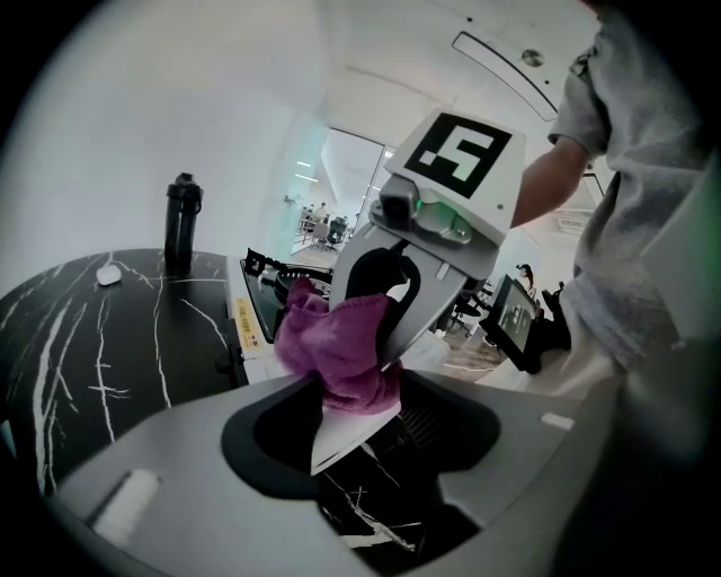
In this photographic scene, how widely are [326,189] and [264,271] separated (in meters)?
3.183

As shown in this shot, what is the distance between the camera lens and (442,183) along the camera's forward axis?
104 millimetres

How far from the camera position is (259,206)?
4.417ft

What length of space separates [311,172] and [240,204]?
4.439 ft

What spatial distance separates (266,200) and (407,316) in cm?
180.1

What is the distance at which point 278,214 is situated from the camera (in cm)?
172.0

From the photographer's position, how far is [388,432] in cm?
16.4

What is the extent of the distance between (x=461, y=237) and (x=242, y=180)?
1519 mm

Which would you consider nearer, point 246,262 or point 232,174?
point 246,262

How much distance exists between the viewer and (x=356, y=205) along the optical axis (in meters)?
3.003

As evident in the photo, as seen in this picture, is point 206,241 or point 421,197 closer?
point 421,197

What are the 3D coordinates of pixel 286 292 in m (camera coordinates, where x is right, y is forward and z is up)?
(-0.098, 0.219, -0.004)

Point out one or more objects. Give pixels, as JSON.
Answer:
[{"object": "dark bottle", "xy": [183, 220]}]

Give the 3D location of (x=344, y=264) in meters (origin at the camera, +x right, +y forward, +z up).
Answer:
(-0.014, 0.150, 0.023)

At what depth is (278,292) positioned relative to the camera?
225 mm

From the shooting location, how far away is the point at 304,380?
6.2cm

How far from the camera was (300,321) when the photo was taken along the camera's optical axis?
109mm

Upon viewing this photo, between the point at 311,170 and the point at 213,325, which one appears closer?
the point at 213,325
